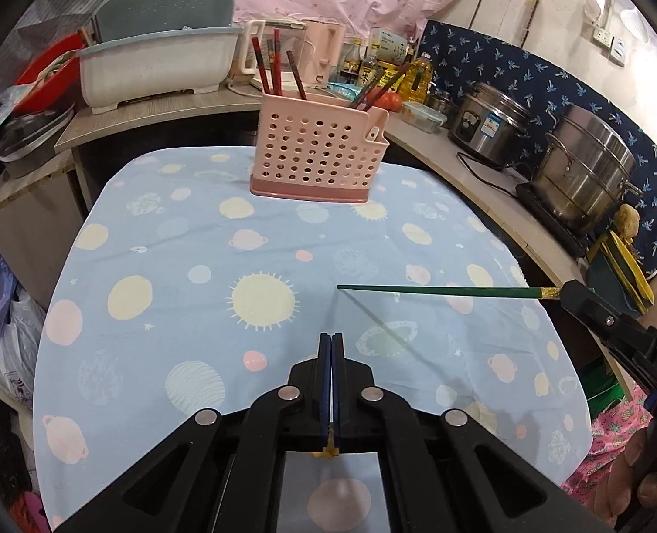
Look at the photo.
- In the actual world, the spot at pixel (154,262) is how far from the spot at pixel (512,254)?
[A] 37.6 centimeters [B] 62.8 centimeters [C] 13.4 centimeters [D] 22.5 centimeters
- [B] 62.8 centimeters
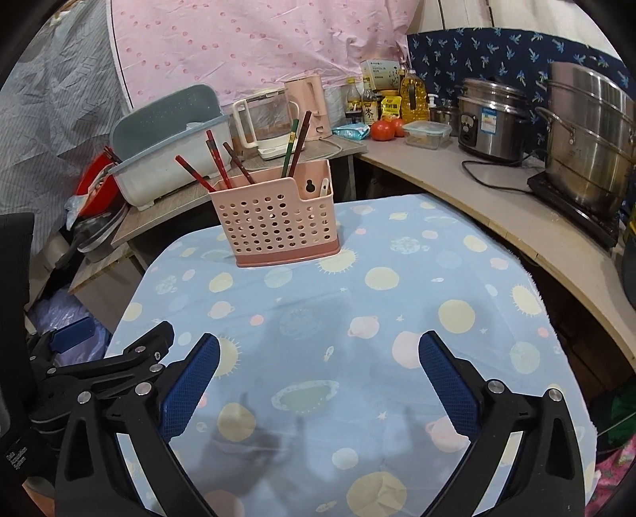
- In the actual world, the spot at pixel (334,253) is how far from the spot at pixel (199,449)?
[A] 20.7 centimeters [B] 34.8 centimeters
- [B] 34.8 centimeters
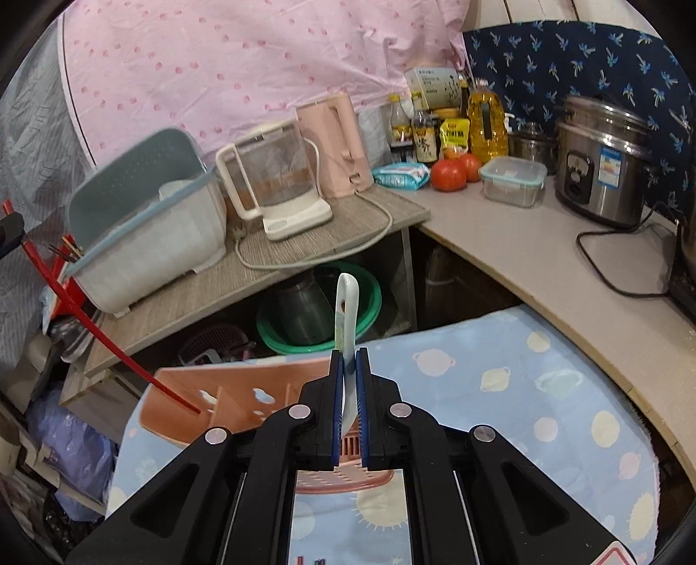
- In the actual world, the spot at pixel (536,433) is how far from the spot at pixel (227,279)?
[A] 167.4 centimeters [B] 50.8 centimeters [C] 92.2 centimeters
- [B] 50.8 centimeters
